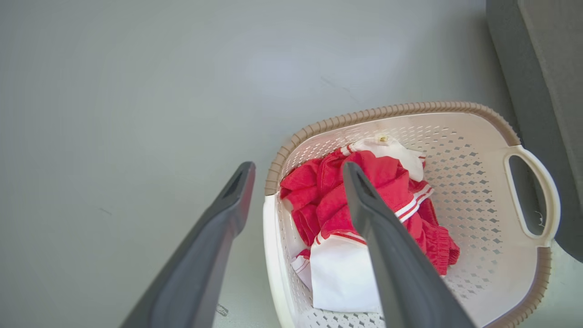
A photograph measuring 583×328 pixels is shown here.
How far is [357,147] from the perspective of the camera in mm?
263

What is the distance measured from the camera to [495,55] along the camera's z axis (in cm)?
34.3

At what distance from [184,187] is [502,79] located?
0.506 m

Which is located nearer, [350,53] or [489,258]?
[489,258]

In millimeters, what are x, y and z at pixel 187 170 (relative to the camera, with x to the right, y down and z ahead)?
(-139, 18, 300)

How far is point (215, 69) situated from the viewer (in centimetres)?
32.1

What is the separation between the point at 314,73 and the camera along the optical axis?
0.331 metres

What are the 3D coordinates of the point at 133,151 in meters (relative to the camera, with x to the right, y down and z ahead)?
(-0.209, -0.007, 0.291)

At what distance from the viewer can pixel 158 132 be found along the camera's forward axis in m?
0.301

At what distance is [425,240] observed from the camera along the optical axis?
0.790ft

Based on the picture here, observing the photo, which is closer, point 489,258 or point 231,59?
point 489,258

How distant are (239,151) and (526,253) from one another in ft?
1.105

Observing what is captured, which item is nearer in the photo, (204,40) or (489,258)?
(489,258)

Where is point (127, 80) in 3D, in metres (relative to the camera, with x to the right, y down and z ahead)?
(-0.226, -0.106, 0.303)

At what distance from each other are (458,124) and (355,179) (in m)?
0.219

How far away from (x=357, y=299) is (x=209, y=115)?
0.292 m

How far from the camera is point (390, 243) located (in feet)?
0.213

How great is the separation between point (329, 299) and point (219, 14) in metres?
0.412

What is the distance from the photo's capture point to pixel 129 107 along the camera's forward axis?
0.298 m

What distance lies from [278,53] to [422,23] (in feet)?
0.813

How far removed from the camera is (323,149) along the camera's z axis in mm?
256
